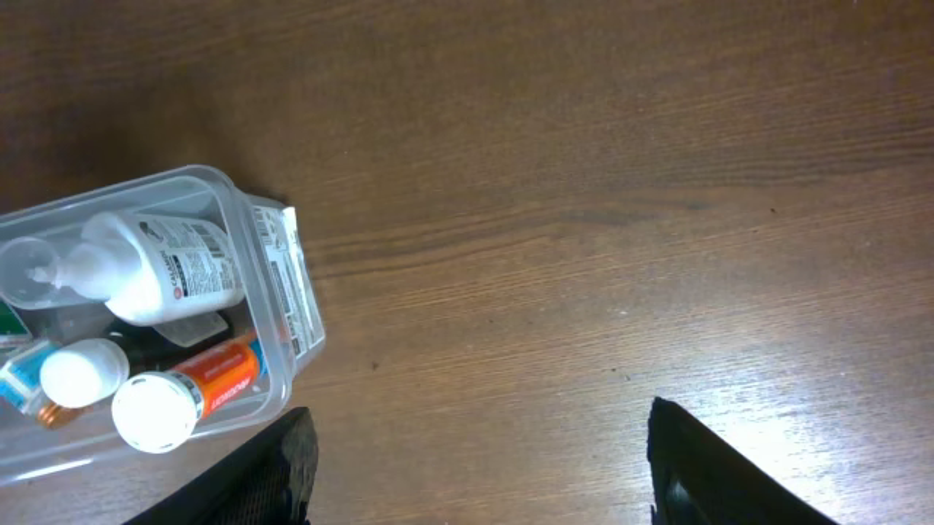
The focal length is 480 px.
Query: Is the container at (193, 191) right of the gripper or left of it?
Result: Left, I think.
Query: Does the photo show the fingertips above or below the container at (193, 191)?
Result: In the photo, the fingertips are below the container at (193, 191).
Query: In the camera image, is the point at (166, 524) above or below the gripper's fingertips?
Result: In the camera image, the point at (166, 524) is below the gripper's fingertips.
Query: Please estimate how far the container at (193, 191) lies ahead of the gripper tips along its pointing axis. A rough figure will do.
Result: Approximately 6 in.
